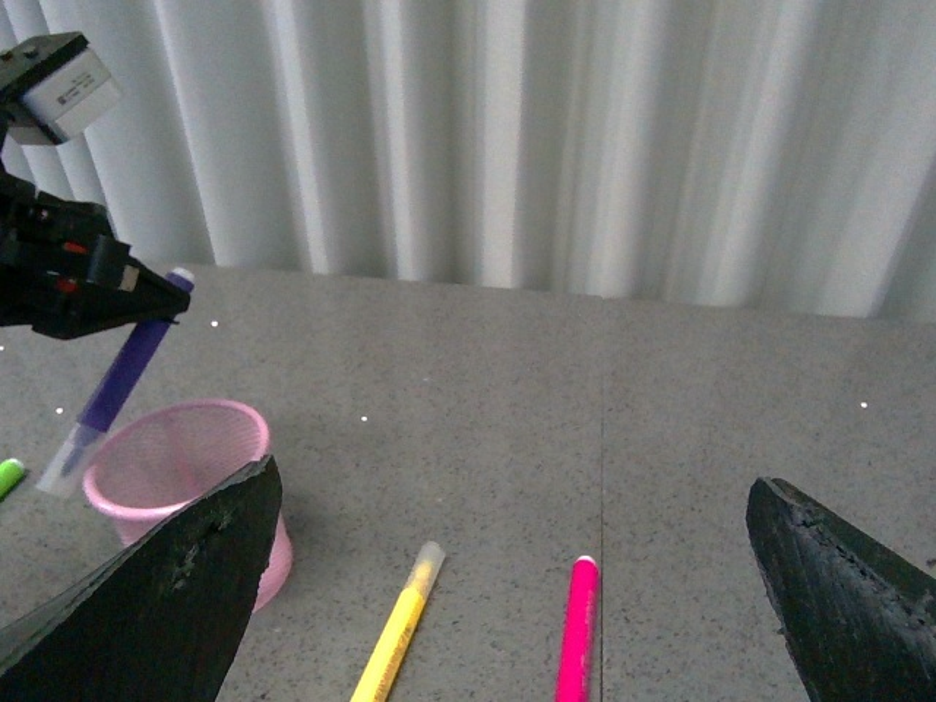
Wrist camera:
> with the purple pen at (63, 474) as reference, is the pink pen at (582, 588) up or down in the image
Down
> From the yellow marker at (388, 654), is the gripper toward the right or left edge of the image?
Right
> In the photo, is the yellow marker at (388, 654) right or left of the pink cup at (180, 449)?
Right
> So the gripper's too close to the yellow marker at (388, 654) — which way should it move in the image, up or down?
Up
